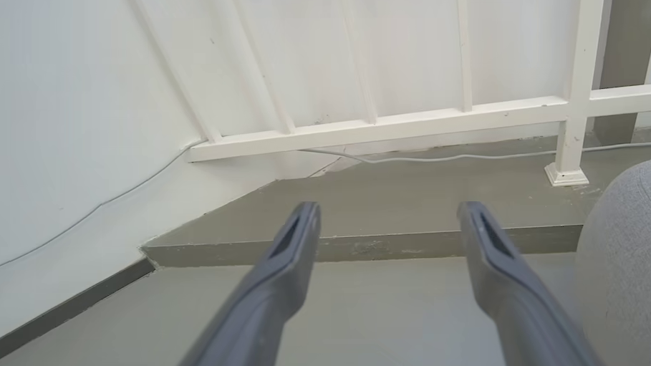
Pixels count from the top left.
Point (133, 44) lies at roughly 0.769m from the camera.
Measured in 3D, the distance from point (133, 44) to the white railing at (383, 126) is 0.541m.
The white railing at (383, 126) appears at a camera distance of 0.715m.
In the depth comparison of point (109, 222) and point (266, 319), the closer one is point (266, 319).
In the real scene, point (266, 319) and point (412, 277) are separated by 0.667m, point to point.
